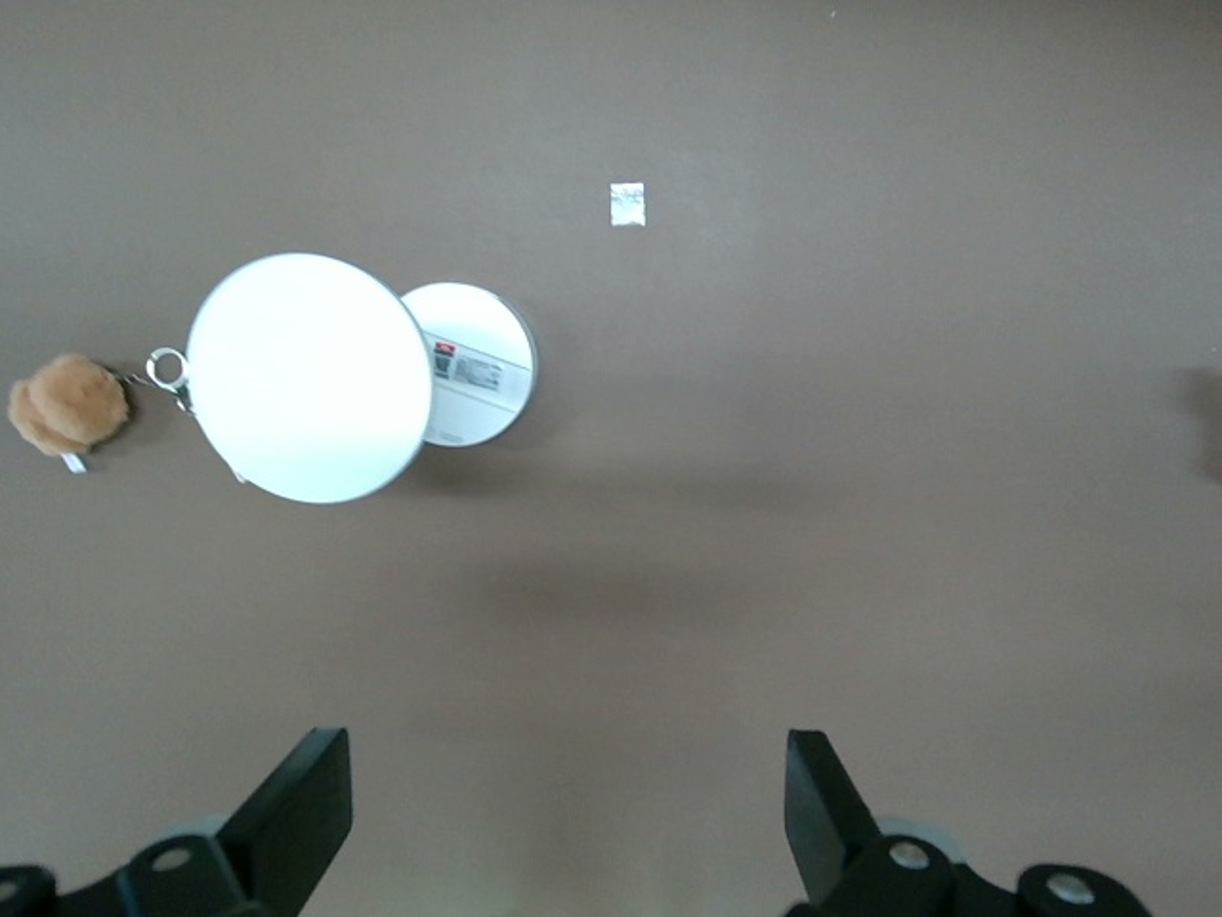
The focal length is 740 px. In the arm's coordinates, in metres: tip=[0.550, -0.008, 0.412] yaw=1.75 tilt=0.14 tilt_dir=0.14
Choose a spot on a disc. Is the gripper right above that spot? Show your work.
Disc: at (354, 373)
Where the gripper would land: (606, 426)
Gap right in the picture ≈ -0.112 m
Gap up in the picture ≈ 0.065 m
Picture right, in the arm's axes = (cos(yaw), sin(yaw)) = (cos(1.75), sin(1.75)) = (-0.178, 0.984)
Picture up, in the arm's axes = (-sin(yaw), cos(yaw)) = (-0.984, -0.178)
Move = gap right * picture right + gap up * picture up = -0.112 * (-0.178, 0.984) + 0.065 * (-0.984, -0.178) = (-0.044, -0.122) m
Goal = tip + move = (0.550, -0.008) + (-0.044, -0.122) = (0.506, -0.130) m
Length of the move = sqrt((-0.044)^2 + (-0.122)^2) = 0.130 m
Lined up (within 0.02 m)? 0.130 >= 0.02, so no
